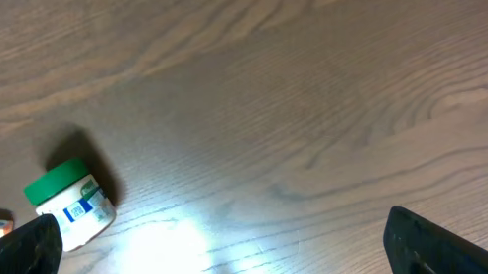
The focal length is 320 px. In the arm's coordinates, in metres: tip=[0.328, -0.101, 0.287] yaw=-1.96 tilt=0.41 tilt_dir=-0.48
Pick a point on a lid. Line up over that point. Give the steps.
Lid: pixel (70, 172)
Spot straight below the gripper: (208, 145)
Offset right in the picture ≈ -0.146 m
Offset up in the picture ≈ -0.024 m
Picture right, in the arm's axes = (cos(yaw), sin(yaw)) = (cos(-1.96), sin(-1.96)) = (-0.379, -0.925)
Picture up, in the arm's axes = (-sin(yaw), cos(yaw)) = (0.925, -0.379)
Move = offset right * picture right + offset up * picture up = -0.146 * (-0.379, -0.925) + (-0.024) * (0.925, -0.379) = (0.033, 0.144) m
Target = tip + move = (0.328, -0.101) + (0.033, 0.144) = (0.361, 0.043) m
Length of the move = sqrt(0.033^2 + 0.144^2) = 0.148 m
Lined up before moving (within 0.02 m)? 0.148 >= 0.02, so no
